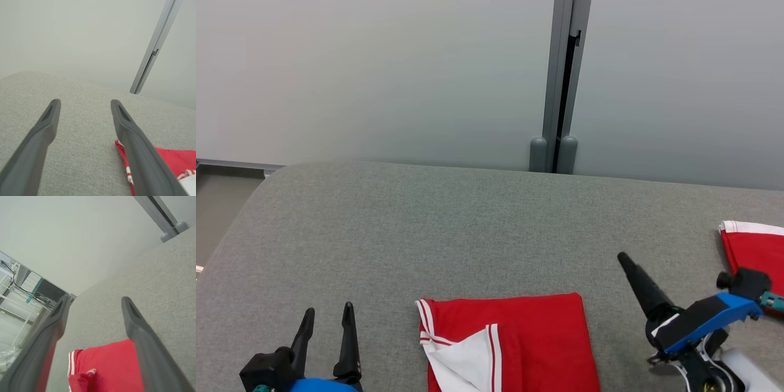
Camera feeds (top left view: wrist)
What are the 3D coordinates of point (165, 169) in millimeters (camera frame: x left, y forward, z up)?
(-29, 59, -31)

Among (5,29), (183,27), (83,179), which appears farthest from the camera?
(5,29)

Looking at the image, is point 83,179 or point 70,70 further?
point 70,70

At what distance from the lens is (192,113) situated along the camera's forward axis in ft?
1.531

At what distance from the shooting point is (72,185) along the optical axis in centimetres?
17.9

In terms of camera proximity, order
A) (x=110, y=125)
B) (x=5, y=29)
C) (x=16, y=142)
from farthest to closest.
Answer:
(x=5, y=29) → (x=110, y=125) → (x=16, y=142)

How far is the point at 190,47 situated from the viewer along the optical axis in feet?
2.217

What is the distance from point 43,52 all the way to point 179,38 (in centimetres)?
73.0

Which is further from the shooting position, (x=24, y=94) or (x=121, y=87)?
(x=121, y=87)

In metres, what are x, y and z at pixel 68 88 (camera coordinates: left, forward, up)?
(0.092, 0.407, 0.028)

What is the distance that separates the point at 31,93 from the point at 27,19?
23.09 inches

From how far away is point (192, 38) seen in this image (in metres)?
0.655

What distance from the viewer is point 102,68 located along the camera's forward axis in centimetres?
77.0

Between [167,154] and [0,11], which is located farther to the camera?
[0,11]

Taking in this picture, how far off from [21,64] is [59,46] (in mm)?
300

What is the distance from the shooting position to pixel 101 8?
62.6 cm

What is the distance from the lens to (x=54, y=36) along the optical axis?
0.718 meters

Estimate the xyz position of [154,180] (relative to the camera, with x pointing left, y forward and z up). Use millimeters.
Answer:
(-23, 56, -34)

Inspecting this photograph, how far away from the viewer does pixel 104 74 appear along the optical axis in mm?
785

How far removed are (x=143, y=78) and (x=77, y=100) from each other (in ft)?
1.786

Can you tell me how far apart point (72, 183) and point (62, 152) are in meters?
0.049

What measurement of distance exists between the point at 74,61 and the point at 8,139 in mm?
627

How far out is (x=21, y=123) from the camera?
0.803 feet
